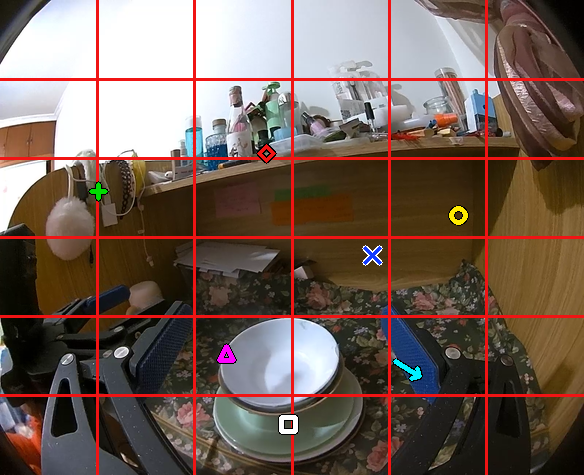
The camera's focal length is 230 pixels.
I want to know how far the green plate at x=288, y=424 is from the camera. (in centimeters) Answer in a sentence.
The distance from the camera to the green plate at x=288, y=424 is 20.9 cm.
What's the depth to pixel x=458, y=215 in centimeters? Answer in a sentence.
The distance from the camera to pixel x=458, y=215 comes out to 42.1 cm.
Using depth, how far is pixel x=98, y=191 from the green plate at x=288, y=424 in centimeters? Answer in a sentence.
The real-world distance between pixel x=98, y=191 and the green plate at x=288, y=424 is approximately 52.0 cm.
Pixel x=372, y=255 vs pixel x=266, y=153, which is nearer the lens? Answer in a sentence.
Weighing pixel x=372, y=255 against pixel x=266, y=153 for camera distance, the nearer is pixel x=266, y=153.
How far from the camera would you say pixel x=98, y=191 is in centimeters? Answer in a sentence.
Seen from the camera, pixel x=98, y=191 lies at a depth of 33.5 cm.
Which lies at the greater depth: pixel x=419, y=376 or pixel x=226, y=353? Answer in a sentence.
When pixel x=419, y=376 and pixel x=226, y=353 are compared by camera distance, the farther is pixel x=226, y=353.
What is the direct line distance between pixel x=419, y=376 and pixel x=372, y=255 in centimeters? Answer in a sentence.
Measured point to point, pixel x=419, y=376 and pixel x=372, y=255 are 48.9 cm apart.
